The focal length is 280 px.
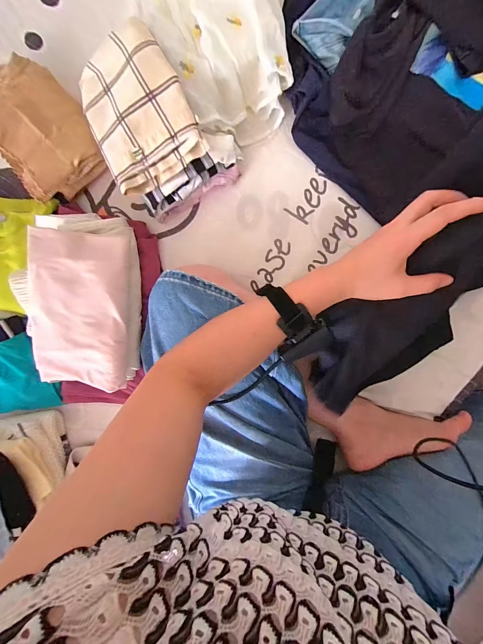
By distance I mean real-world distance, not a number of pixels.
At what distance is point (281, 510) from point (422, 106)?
555 mm

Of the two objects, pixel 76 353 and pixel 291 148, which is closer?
pixel 76 353

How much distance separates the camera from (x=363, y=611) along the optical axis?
0.198m

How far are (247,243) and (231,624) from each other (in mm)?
421

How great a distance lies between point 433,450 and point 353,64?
57.0 centimetres

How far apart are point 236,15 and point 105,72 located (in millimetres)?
198

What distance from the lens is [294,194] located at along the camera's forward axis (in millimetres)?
440

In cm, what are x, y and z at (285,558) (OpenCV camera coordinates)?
(3.1, 16.6, 19.6)

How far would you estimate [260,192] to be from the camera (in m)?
0.444

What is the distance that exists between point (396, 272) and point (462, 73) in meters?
0.344

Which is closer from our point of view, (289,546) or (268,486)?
(289,546)

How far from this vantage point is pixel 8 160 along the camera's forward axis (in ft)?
1.424

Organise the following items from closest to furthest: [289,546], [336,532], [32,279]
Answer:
[289,546] → [336,532] → [32,279]

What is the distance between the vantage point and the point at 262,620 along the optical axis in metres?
0.152

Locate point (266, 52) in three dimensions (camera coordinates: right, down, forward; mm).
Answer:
(34, -357, 368)

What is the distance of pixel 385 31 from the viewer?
1.176ft

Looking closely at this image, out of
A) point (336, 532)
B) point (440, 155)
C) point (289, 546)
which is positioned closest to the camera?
point (289, 546)

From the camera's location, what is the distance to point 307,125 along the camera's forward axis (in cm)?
40.4

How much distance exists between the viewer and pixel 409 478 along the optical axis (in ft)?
1.416

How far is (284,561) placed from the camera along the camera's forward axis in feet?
0.631

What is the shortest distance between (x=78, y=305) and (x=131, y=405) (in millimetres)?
201

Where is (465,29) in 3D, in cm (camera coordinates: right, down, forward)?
(30.8, -40.2, 38.2)

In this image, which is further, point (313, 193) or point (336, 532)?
point (313, 193)
